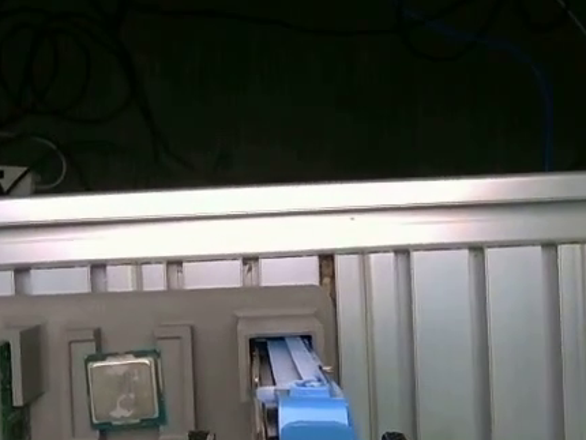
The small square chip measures 3.5 cm across.
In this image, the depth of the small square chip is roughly 26.2 cm.
